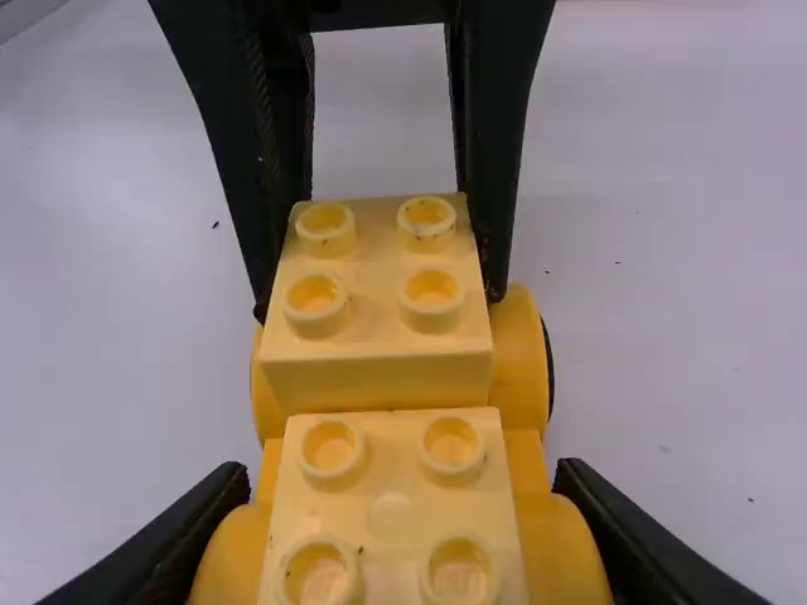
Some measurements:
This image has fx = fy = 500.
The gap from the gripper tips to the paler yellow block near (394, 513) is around three centimetres.
